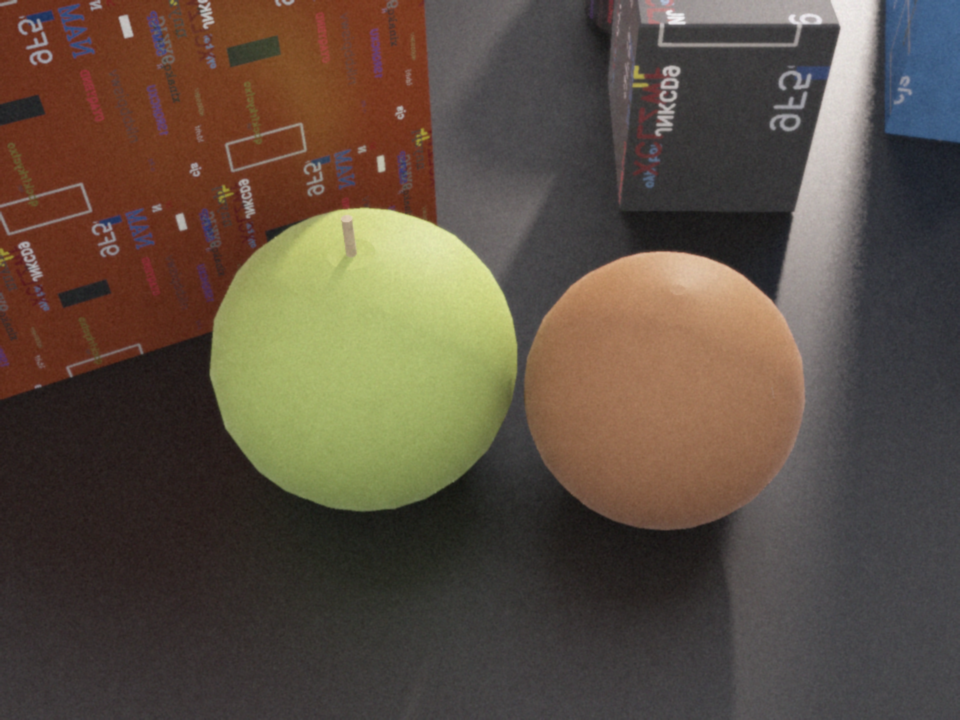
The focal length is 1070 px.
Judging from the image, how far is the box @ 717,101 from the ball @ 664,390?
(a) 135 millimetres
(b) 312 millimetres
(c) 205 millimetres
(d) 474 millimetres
(a) 135 millimetres
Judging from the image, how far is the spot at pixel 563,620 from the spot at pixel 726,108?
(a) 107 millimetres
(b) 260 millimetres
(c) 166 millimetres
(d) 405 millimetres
(c) 166 millimetres
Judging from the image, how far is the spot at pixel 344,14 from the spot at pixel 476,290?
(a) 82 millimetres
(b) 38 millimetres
(a) 82 millimetres
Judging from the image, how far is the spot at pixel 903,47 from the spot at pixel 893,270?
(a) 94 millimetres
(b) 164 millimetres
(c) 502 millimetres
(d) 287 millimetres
(a) 94 millimetres
